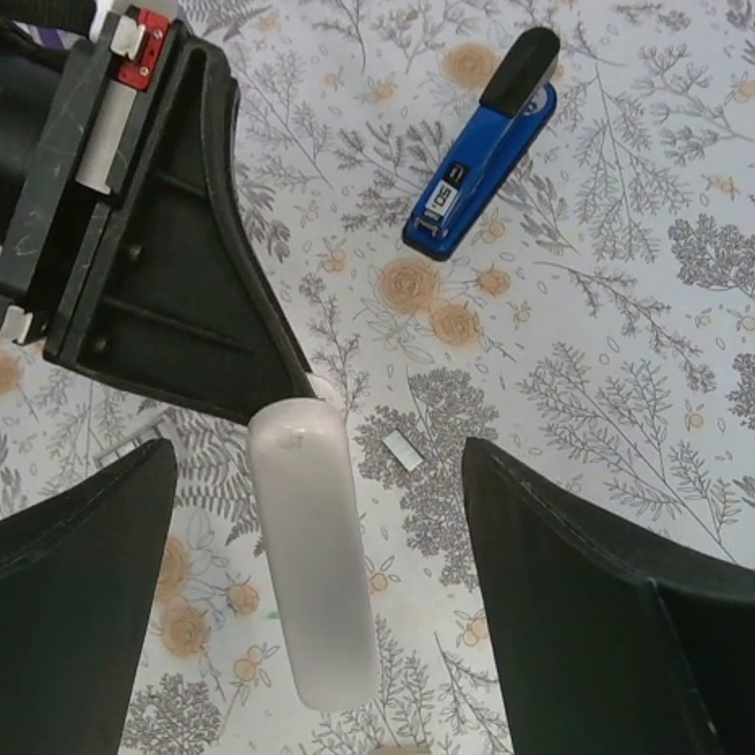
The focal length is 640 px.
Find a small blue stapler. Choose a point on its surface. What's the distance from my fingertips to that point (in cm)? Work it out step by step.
Where the fingertips would meet: at (317, 454), depth: about 14.9 cm
Small blue stapler: at (515, 104), depth: about 39.1 cm
Ahead = object depth - fingertip depth = 39.1 - 14.9 = 24.2 cm
Right of the fingertips: about 11.9 cm
Down from the fingertips: about -18.4 cm
Total distance = sqrt(ahead^2 + right^2 + down^2) = sqrt(24.2^2 + 11.9^2 + (-18.4)^2) = 32.6 cm
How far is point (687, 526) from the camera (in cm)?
35.7
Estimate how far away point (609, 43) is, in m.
0.458
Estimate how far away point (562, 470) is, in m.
0.374
